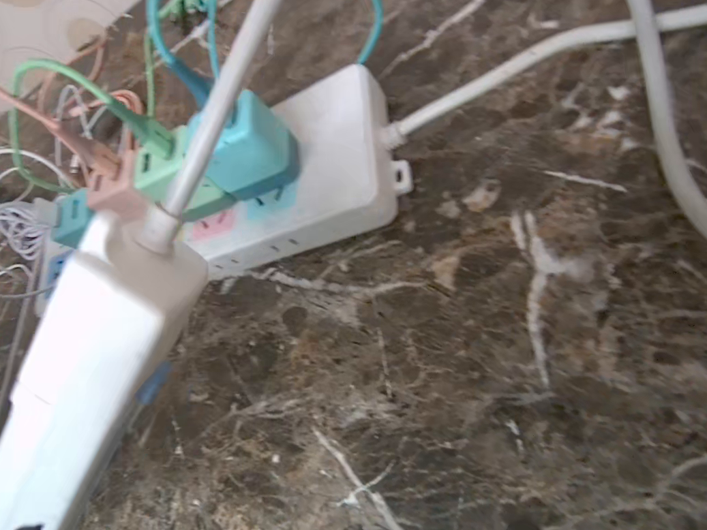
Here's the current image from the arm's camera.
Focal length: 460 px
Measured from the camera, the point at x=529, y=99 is 0.23 m away.
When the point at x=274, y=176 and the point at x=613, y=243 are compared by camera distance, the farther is the point at x=274, y=176.
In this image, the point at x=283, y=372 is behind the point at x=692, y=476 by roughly 0.08 m.
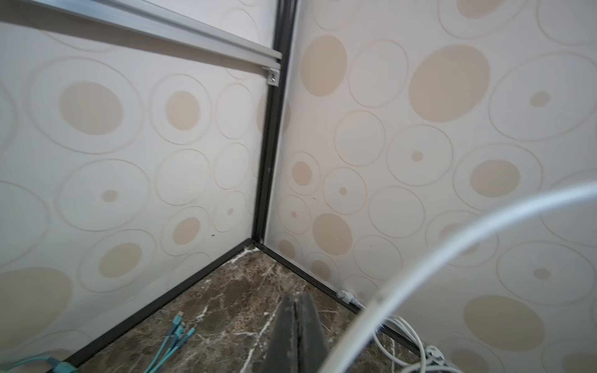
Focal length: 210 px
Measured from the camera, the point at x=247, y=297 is 0.43 m away.
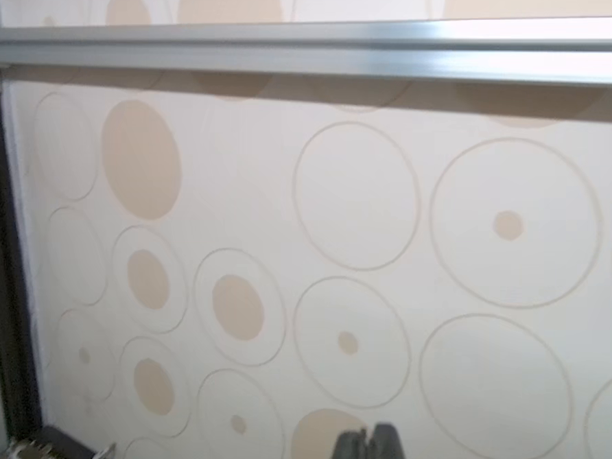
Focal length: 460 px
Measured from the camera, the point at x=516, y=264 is 0.28 m away.
